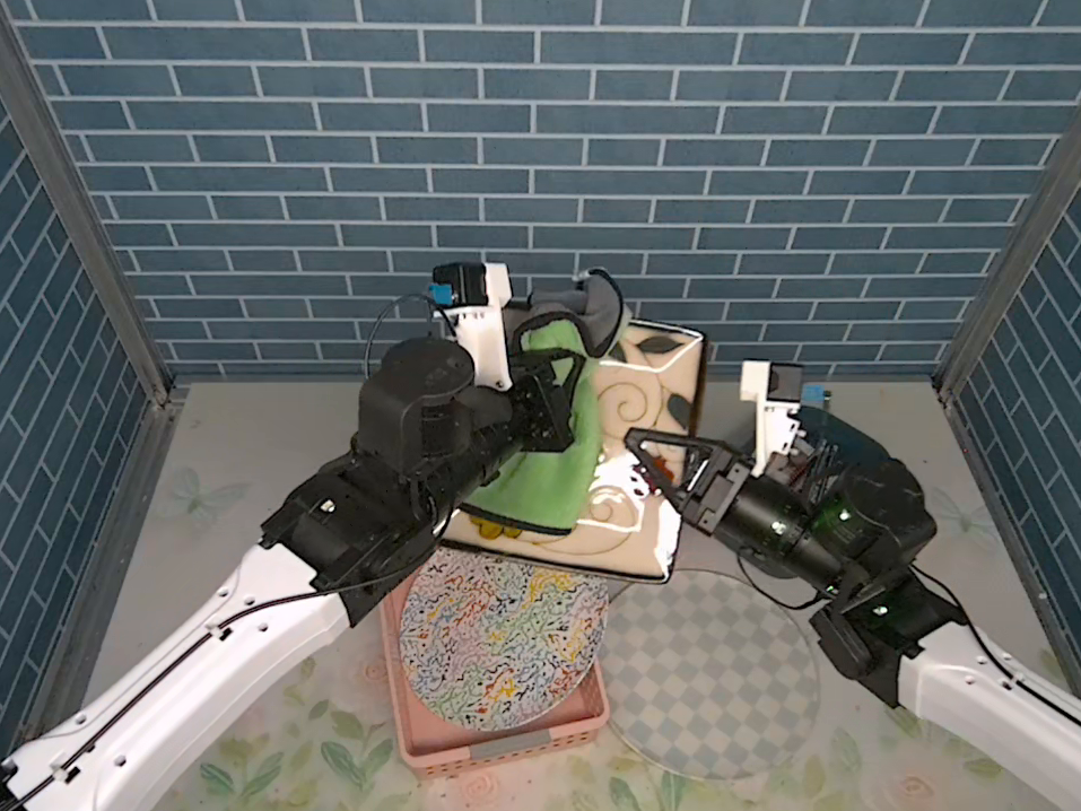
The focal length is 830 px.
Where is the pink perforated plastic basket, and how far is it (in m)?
(425, 742), 0.883 m
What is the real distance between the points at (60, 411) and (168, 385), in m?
0.246
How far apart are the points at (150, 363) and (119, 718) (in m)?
0.896
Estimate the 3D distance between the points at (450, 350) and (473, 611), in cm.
50.7
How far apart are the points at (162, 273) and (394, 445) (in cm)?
79.5
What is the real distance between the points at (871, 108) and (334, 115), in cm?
61.4
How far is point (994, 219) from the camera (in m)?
1.069
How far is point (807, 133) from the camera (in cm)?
96.9
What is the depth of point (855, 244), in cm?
108.6
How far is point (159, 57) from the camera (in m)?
0.900
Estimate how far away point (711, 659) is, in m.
0.949
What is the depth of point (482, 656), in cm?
91.4
